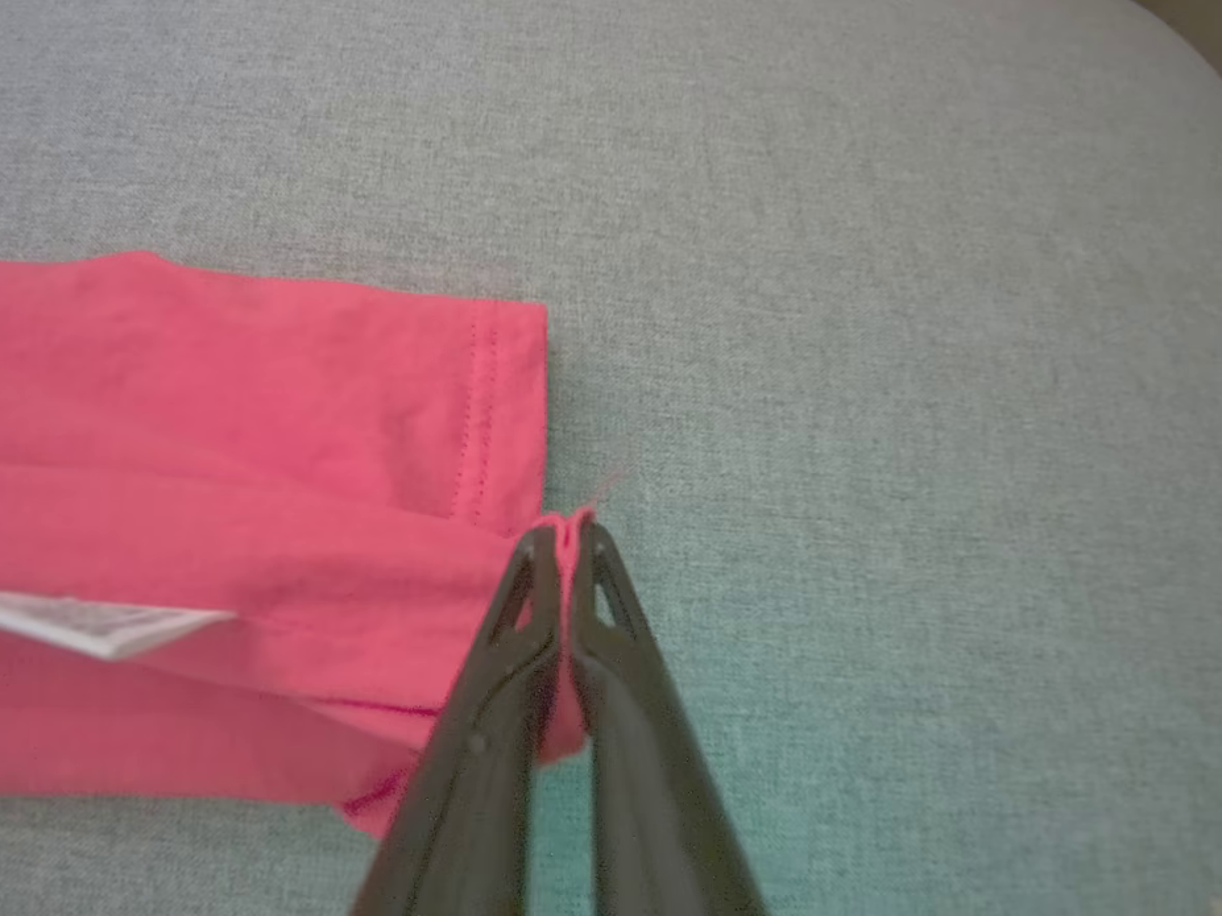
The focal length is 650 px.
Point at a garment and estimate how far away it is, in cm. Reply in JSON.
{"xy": [117, 430], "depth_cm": 12.4}
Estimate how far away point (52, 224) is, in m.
0.167
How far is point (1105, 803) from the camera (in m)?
0.138
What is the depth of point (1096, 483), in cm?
16.3
